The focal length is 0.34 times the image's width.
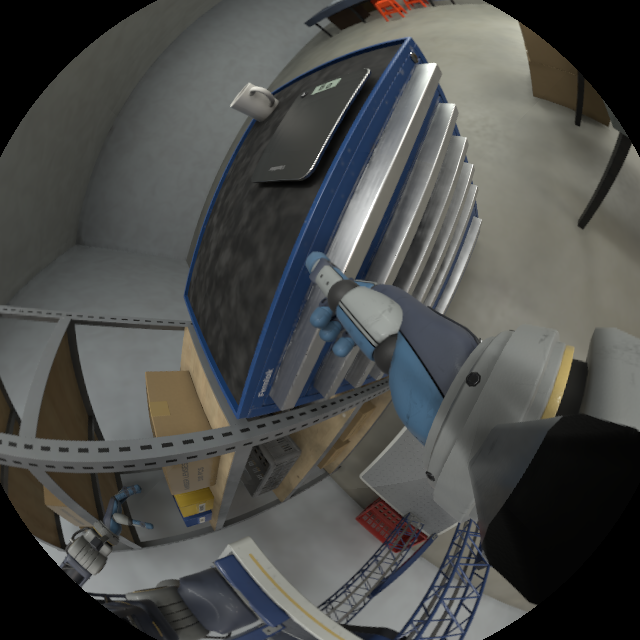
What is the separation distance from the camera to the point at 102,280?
82.20 inches

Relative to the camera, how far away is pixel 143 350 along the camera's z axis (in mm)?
1584

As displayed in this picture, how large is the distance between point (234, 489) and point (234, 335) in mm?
469

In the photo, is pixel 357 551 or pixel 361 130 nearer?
pixel 361 130

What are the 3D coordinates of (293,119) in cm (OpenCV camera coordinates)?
(-4.2, -31.8, 23.7)

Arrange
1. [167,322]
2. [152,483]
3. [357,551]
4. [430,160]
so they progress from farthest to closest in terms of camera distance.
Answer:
1. [357,551]
2. [152,483]
3. [167,322]
4. [430,160]

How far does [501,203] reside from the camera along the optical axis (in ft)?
2.33

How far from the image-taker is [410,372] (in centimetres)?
6.3

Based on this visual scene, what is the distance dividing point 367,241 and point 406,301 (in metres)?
0.15

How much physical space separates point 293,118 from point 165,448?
22.10 inches

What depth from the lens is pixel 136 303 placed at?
2.15 m

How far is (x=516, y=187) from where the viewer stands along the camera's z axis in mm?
632

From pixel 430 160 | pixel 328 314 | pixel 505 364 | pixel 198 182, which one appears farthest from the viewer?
pixel 198 182

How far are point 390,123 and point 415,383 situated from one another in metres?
0.30

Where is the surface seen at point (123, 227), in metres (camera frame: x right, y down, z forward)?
(-4.577, -2.154, 3.221)

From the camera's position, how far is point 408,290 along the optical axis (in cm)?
35.7

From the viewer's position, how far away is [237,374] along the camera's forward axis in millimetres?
302

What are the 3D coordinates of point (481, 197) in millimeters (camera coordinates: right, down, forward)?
(847, -642, 781)

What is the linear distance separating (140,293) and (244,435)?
3294 mm

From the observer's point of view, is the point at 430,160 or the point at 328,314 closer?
the point at 328,314

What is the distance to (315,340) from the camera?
0.814 ft

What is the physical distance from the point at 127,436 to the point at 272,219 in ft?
5.14

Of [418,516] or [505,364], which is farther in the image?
[418,516]
